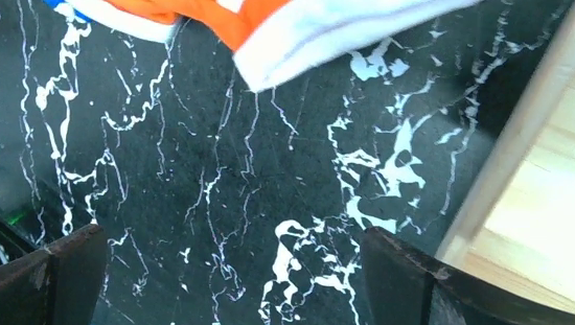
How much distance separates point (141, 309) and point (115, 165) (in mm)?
146

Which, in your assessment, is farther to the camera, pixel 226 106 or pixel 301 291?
pixel 301 291

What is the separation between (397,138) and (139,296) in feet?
0.916

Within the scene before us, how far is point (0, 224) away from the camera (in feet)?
1.525

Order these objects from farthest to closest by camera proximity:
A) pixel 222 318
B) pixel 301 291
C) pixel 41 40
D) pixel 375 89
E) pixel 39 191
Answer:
1. pixel 39 191
2. pixel 222 318
3. pixel 41 40
4. pixel 301 291
5. pixel 375 89

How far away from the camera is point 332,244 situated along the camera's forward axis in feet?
0.828

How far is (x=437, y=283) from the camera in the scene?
0.094 metres

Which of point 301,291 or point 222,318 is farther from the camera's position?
point 222,318

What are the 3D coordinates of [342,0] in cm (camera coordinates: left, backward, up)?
(-2.0, -16.9, 5.9)

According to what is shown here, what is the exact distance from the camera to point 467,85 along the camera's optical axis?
18.5cm

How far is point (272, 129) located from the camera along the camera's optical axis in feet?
0.787

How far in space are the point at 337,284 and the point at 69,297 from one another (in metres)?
0.175

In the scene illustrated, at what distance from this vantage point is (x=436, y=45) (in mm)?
185

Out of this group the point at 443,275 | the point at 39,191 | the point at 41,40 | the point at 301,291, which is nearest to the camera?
the point at 443,275

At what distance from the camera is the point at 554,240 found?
0.190 metres

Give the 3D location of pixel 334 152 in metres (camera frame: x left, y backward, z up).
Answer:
(-0.023, -0.228, 0.005)

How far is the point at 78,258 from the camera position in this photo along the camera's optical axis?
4.78 inches

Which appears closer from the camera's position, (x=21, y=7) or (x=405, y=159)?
(x=405, y=159)

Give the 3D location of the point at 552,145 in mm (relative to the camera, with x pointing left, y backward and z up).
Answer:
(-99, -176, 6)

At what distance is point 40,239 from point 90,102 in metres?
0.208

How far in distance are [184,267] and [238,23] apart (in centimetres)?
20.0

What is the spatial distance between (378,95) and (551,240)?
0.303ft

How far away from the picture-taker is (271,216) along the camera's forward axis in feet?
0.873
